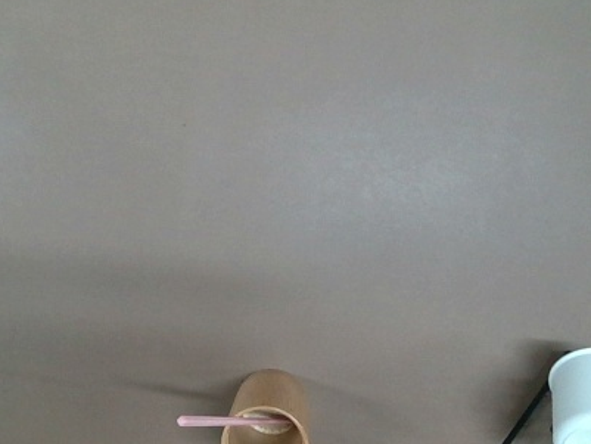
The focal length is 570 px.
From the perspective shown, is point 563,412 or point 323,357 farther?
point 323,357

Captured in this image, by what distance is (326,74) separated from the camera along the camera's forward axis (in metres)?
0.62

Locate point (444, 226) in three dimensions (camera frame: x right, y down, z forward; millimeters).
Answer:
(162, 6, 627)

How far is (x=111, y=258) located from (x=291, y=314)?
8.28 inches

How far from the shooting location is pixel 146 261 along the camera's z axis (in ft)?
2.07

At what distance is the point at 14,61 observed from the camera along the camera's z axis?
627mm

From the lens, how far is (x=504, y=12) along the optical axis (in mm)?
620

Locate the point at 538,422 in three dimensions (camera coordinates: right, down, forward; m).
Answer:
(0.271, 0.224, 0.623)

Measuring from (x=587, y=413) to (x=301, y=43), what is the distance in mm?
455

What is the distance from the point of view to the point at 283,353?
0.63 metres

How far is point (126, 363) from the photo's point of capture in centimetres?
63.4

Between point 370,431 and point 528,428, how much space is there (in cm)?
17.5

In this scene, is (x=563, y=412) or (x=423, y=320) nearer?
(x=563, y=412)

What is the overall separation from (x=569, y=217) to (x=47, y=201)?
57.3 cm

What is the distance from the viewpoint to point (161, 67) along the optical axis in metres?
0.62

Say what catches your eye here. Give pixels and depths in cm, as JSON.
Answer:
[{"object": "chopstick", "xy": [229, 421], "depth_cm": 49.0}]

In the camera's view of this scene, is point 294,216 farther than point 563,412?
Yes

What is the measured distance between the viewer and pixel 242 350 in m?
0.63
